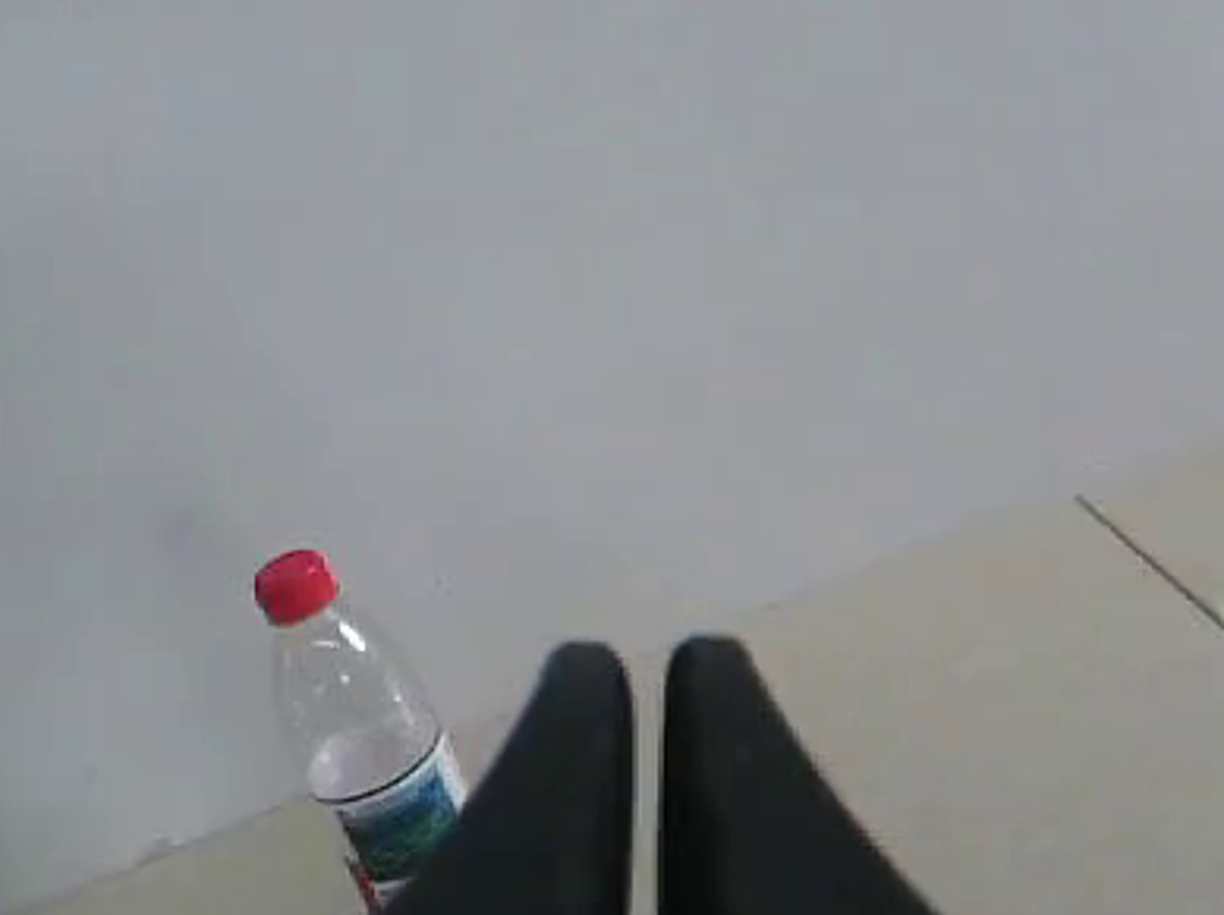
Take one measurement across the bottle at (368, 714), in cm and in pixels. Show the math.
Actual size ~ 5.8 cm
Opposite edges: (301, 747), (423, 689)
Apparent size = sqrt((423 - 301)**2 + (747 - 689)**2) = 135 px
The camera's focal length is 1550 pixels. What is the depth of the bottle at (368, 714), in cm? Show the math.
Depth = focal length * actual size / apparent size = 1550 * 5.8 / 135 = 66.6 cm
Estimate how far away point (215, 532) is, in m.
0.847
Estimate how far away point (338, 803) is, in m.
0.699
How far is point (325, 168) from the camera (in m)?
0.790
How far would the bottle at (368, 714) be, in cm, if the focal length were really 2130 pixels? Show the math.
Depth = focal length * actual size / apparent size = 2130 * 5.8 / 135 = 91.5 cm
